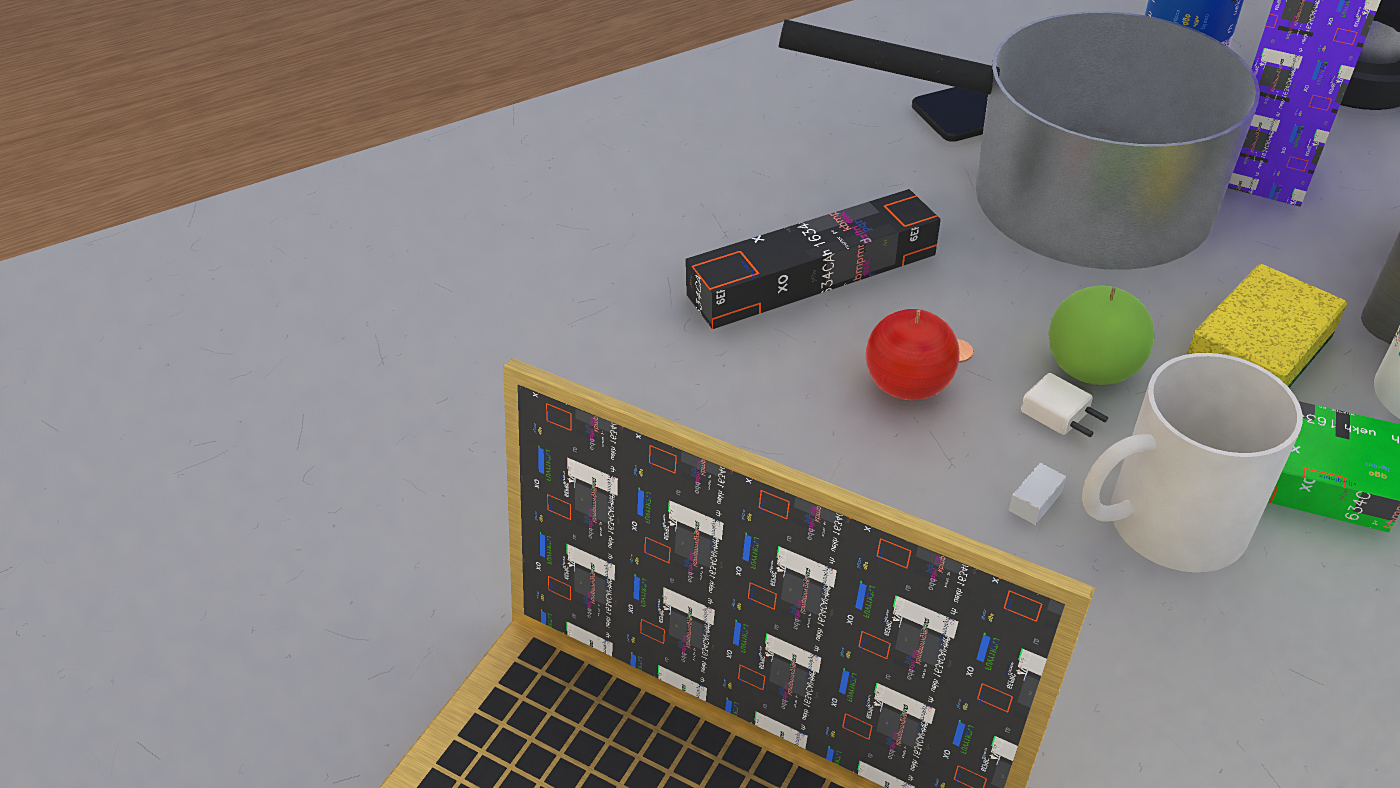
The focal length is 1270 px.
is the camera less than 50 inches away from the block at 1037,493
(Y/N)
Y
which one is more distant the mug at 1191,481 or the box at 810,257
The box
Range to the point at 934,69, in inches? No need to be exact.
39 inches
Tell me the distance from the viewpoint to the plug at 1059,405. Report lengths in inches. No need to be exact.
34 inches
